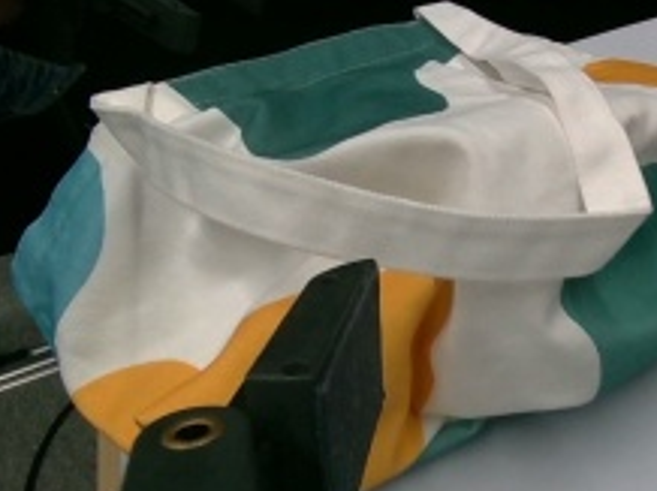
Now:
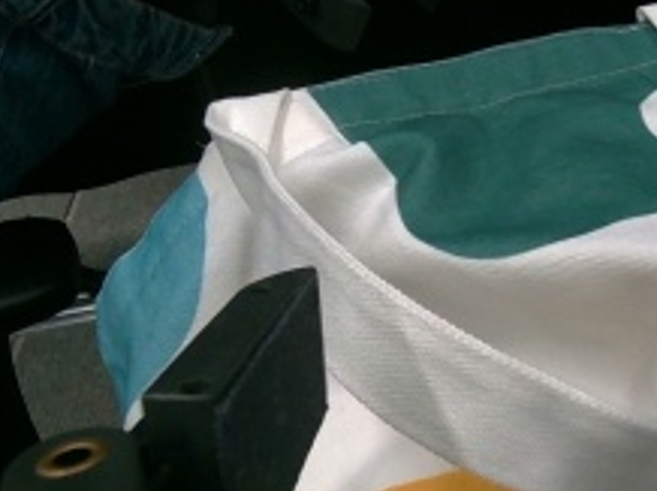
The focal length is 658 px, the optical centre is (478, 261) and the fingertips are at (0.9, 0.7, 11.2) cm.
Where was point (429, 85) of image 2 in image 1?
[261, 73]
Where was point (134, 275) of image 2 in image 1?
[45, 234]
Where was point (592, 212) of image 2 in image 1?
[372, 123]
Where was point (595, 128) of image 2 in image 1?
[381, 85]
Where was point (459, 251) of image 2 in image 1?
[288, 157]
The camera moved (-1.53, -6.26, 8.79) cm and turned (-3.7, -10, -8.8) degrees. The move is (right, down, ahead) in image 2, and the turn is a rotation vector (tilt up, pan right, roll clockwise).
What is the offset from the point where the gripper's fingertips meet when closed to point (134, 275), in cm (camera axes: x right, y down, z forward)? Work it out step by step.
Same point in image 1: (45, 234)
Lens distortion: small
With the camera's turn undone = (45, 234) rotated by (3.7, 10, 8.8) degrees = (202, 143)
Disparity in y = 143 - 275 = -132 px
Pixels from centre = 143 - 261 = -118 px
Depth = (focal length * move down - pixels from centre * move ahead) / disparity = (658 * (-6.26) - (-118) * 8.79) / (-132) = (-4119.08 - (-1037.22)) / (-132) = -3081.86 / (-132) = 23.3 cm
Right of the camera = (x - centre x) * depth / focal length = (134 - 478) * 23.3 / 658 = -12.2 cm
Down from the camera = (y - centre y) * depth / focal length = (275 - 261) * 23.3 / 658 = 0.5 cm
Offset = (right, down, depth) - fingertips = (-12.2, 0.5, 23.3) - (0.9, 0.7, 11.2) = (-13.1, -0.2, 12.1) cm
Is that point where the fingertips would close? no
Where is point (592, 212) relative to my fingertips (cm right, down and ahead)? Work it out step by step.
Same point in image 1: (372, 123)
Lens distortion: small
With the camera's turn undone = (372, 123) rotated by (3.7, 10, 8.8) degrees = (512, 74)
Disparity in y = 74 - 212 = -138 px
Pixels from centre = 74 - 261 = -187 px
Depth = (focal length * move down - pixels from centre * move ahead) / disparity = (658 * (-6.26) - (-187) * 8.79) / (-138) = (-4119.08 - (-1643.73)) / (-138) = -2475.35 / (-138) = 17.9 cm
Right of the camera = (x - centre x) * depth / focal length = (592 - 478) * 17.9 / 658 = 3.1 cm
Down from the camera = (y - centre y) * depth / focal length = (212 - 261) * 17.9 / 658 = -1.3 cm
Offset = (right, down, depth) - fingertips = (3.1, -1.3, 17.9) - (0.9, 0.7, 11.2) = (2.2, -2.0, 6.7) cm
Is that point where the fingertips would close? no
